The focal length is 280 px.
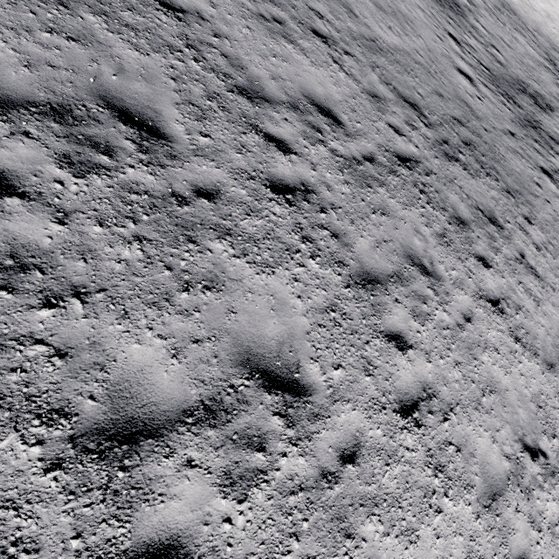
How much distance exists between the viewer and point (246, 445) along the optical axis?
3.18 m

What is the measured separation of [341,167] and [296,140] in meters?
1.08

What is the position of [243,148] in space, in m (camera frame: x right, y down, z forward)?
(-0.62, -2.23, 4.74)

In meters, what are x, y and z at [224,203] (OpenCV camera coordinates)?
(-0.82, -1.14, 4.16)

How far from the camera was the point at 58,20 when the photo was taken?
158 inches

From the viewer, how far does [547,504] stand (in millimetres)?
5293

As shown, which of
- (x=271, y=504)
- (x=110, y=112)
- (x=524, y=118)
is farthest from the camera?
(x=524, y=118)

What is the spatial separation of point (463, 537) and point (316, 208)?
5.58 meters

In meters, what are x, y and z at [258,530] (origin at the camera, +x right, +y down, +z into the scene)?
(-0.23, 2.66, 2.96)

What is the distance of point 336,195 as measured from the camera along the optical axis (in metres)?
5.41

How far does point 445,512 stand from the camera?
4125mm

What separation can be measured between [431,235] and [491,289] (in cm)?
212

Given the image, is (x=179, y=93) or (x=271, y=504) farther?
(x=179, y=93)

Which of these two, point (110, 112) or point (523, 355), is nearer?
point (110, 112)

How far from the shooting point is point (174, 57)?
15.7 feet

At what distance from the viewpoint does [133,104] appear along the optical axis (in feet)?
13.3

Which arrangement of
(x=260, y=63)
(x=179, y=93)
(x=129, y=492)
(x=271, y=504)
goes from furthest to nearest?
1. (x=260, y=63)
2. (x=179, y=93)
3. (x=271, y=504)
4. (x=129, y=492)

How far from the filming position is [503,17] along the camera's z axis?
22250 millimetres

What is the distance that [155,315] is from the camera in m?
3.18

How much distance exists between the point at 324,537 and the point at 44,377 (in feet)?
11.4

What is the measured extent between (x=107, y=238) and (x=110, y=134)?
155 centimetres

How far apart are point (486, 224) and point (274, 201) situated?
22.1ft

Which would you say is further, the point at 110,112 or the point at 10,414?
the point at 110,112
